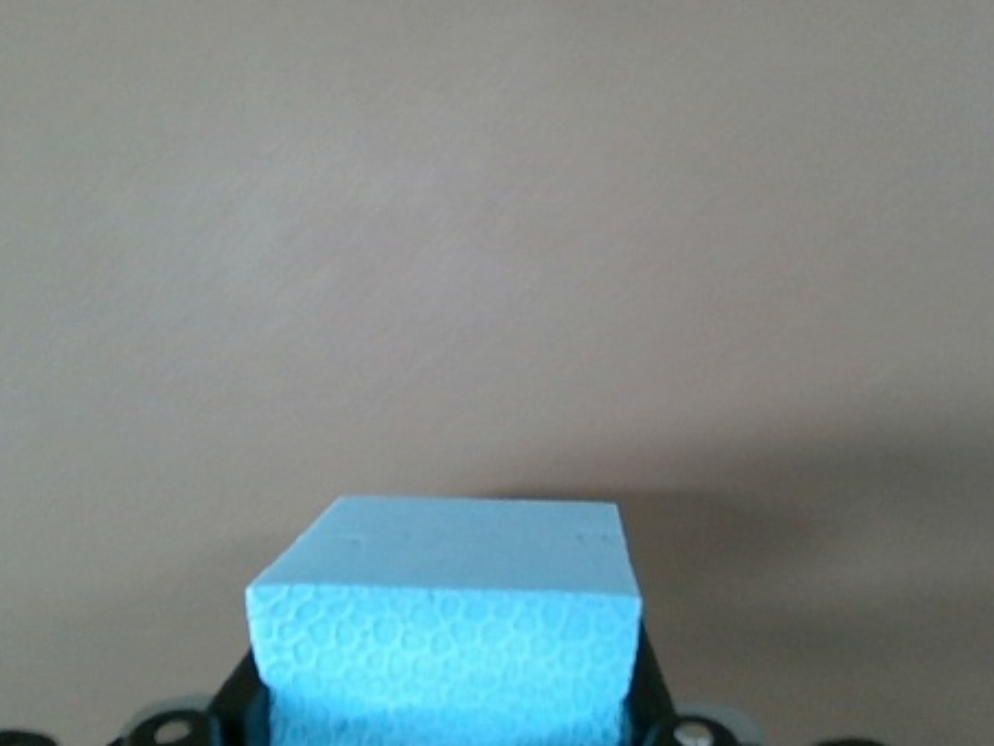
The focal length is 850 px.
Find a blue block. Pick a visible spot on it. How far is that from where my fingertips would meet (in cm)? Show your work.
Where the fingertips would meet: at (463, 654), depth ≈ 16.4 cm
Blue block: at (448, 643), depth ≈ 12.5 cm
Ahead = object depth − fingertip depth = 12.5 − 16.4 = -3.9 cm
Right of the fingertips ≈ 0.0 cm
Down from the fingertips ≈ -1.6 cm
Straight-line distance = √(ahead² + right² + down²) = √((-3.9)² + 0.0² + (-1.6)²) = 4.2 cm
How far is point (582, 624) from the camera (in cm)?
12.5
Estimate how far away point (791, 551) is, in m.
0.24
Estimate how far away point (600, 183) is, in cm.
24.3
